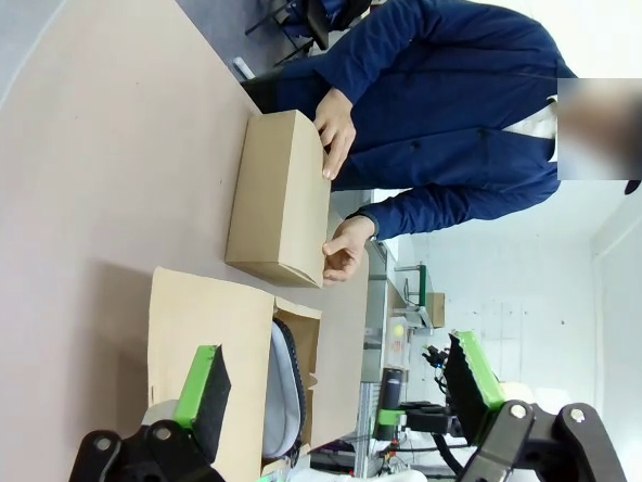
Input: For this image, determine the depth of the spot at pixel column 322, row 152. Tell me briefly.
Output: 66.8 centimetres or so.
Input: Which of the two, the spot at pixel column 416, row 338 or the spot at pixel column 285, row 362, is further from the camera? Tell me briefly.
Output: The spot at pixel column 416, row 338 is more distant.
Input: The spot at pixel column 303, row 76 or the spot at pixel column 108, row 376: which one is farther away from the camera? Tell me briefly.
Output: Farther: the spot at pixel column 303, row 76
